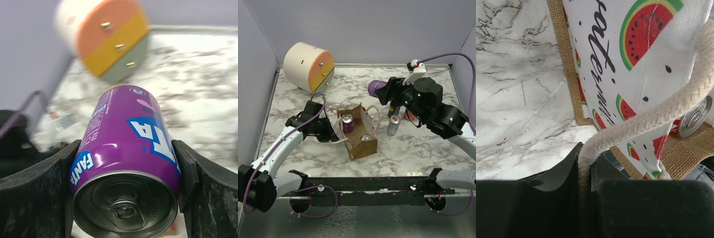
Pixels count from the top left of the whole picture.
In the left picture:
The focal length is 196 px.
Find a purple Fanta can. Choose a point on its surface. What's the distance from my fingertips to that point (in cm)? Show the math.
Where the fingertips would meet: at (128, 143), depth ≈ 14.9 cm
Purple Fanta can: at (127, 129), depth ≈ 10.9 cm
Forward = object depth − fingertip depth = 10.9 − 14.9 = -4.0 cm
Right of the fingertips ≈ 0.1 cm
Down from the fingertips ≈ -1.3 cm
Straight-line distance = √(forward² + right² + down²) = √((-4.0)² + 0.1² + (-1.3)²) = 4.2 cm
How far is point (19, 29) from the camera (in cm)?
64.8
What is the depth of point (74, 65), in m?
0.823
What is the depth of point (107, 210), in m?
0.098
